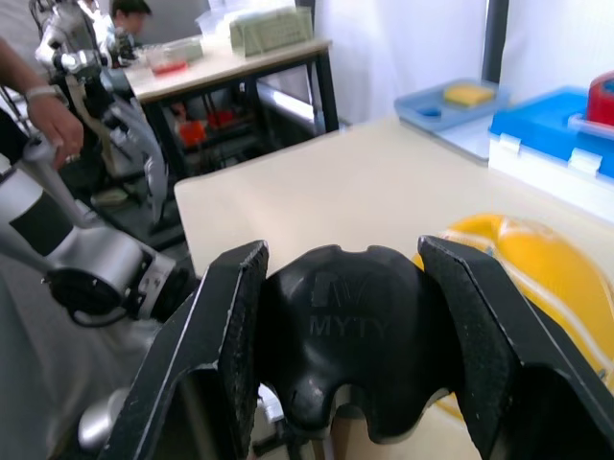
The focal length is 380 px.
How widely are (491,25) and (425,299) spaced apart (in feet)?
3.623

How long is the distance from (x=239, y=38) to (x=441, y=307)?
1573mm

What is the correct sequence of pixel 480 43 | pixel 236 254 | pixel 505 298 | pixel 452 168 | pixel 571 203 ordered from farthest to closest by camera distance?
pixel 480 43
pixel 452 168
pixel 571 203
pixel 236 254
pixel 505 298

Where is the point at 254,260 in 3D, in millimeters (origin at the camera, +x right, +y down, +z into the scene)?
(-13, 8, 87)

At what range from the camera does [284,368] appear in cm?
7.5

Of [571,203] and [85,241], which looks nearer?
[85,241]

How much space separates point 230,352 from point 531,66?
109.3 centimetres

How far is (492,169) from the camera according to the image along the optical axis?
0.653 metres

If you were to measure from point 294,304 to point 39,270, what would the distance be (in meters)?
0.363

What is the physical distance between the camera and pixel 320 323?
0.241 feet

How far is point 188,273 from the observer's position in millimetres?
391

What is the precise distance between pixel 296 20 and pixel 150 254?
4.405 feet

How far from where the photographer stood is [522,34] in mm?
903

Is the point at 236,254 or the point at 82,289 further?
the point at 82,289

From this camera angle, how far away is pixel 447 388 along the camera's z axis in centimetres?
7.3

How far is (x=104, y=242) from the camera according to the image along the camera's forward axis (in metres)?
0.359

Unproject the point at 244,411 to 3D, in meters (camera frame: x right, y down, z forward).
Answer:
(-0.012, 0.033, 0.066)

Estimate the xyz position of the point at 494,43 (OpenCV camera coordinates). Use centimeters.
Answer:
(47.7, -47.2, 95.9)

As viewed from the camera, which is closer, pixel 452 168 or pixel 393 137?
pixel 452 168

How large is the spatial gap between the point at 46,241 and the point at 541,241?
0.412 meters

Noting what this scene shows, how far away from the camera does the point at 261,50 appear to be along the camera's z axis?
1447mm

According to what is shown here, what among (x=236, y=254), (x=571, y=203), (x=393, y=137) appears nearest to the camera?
(x=236, y=254)

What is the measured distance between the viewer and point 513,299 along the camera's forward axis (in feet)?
0.210
